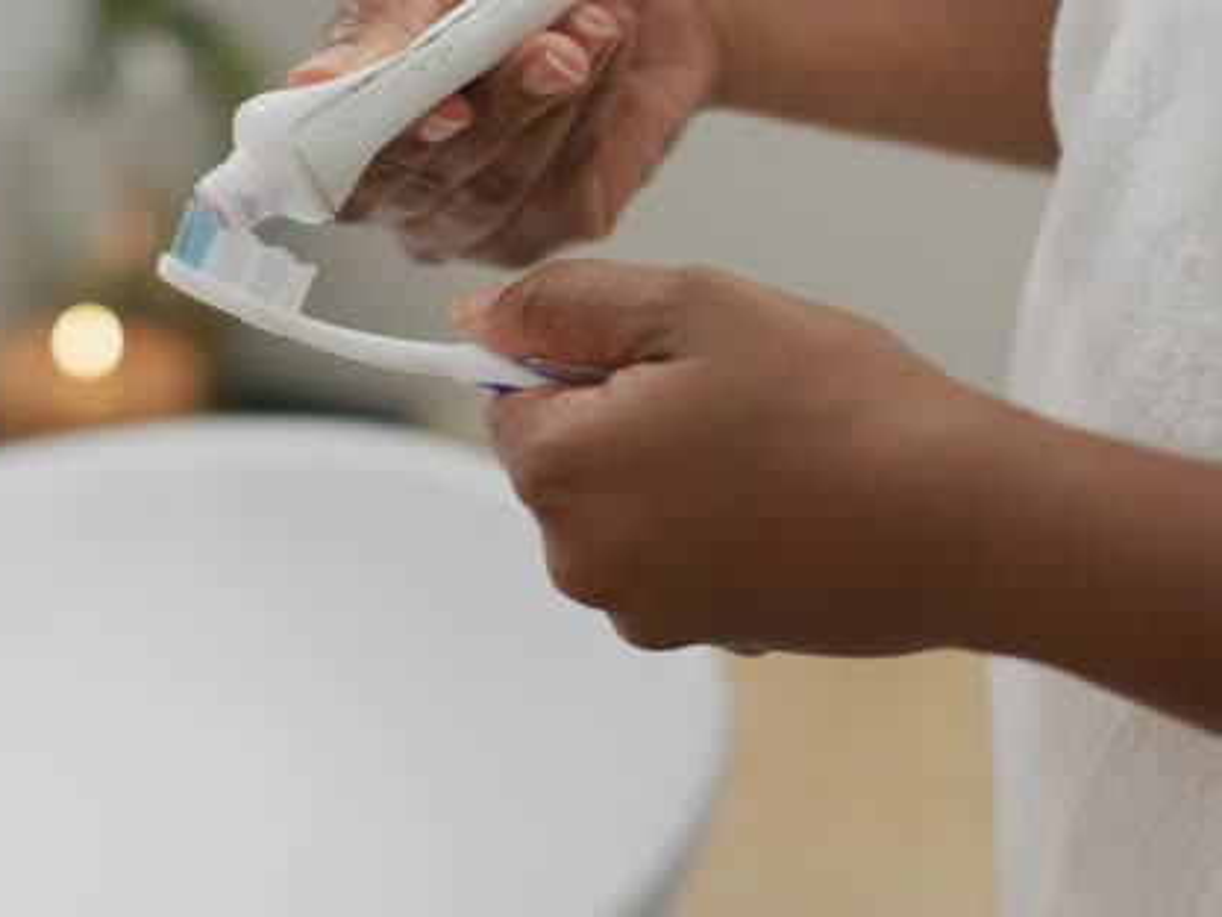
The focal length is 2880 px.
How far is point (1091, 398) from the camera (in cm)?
71.2
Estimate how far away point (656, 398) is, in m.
0.599
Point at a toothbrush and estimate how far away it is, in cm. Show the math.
Pixel: (286, 298)
Endpoints: (171, 251), (550, 383)
Span in pixels = sqrt((550 - 171)^2 + (383 - 251)^2) = 401 px
Physical span ≈ 9.5 cm
Distance = focal length * physical span / span in pixels = 2880 * 9.5 / 401 = 68.2 cm
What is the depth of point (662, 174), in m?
0.839
